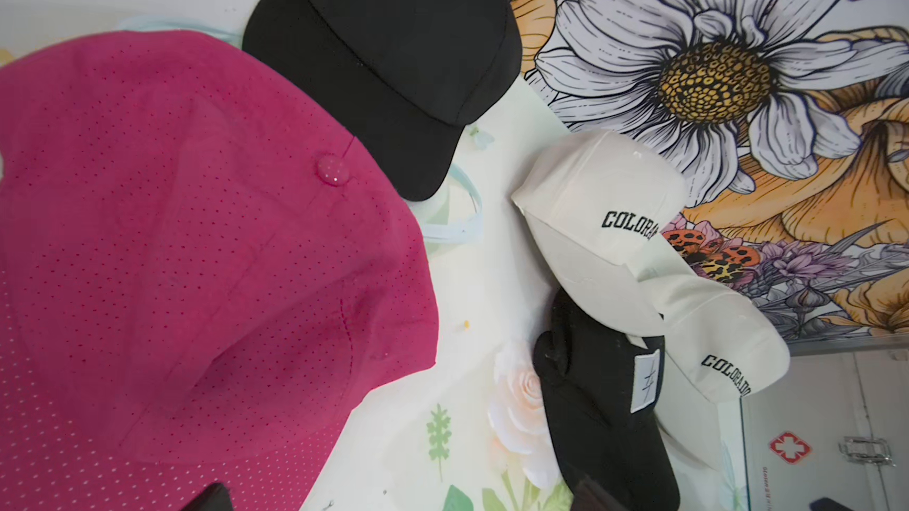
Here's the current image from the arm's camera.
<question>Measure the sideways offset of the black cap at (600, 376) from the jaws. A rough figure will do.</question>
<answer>Right: 6 inches.</answer>
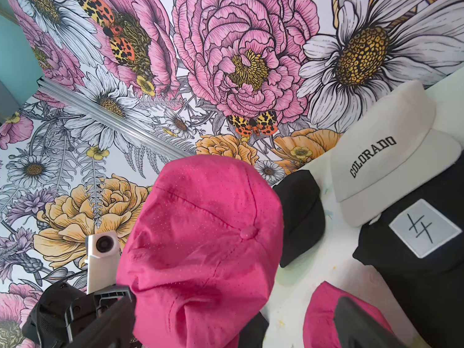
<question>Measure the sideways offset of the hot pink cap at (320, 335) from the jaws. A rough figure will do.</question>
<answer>Right: 4 inches.</answer>
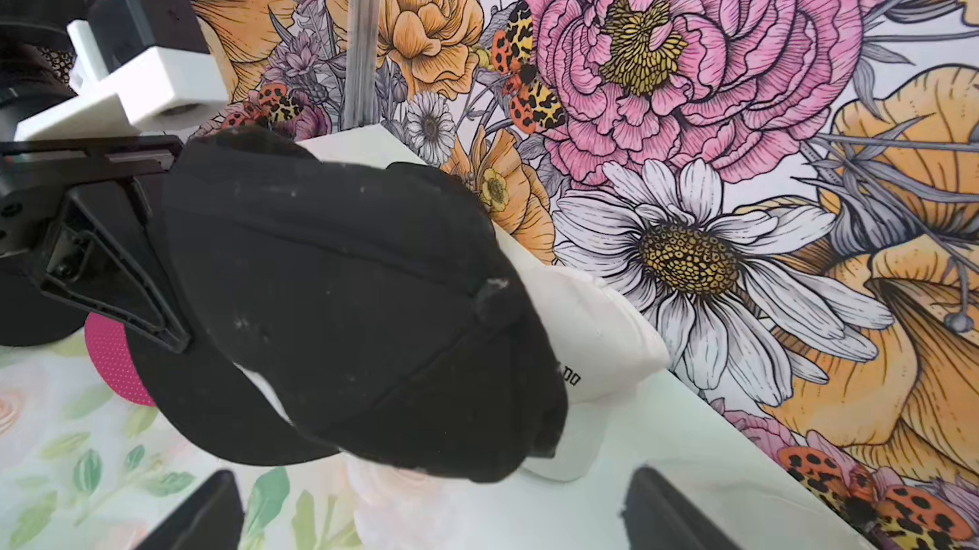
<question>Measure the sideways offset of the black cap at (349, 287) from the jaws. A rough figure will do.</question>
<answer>Left: 1 inch.</answer>
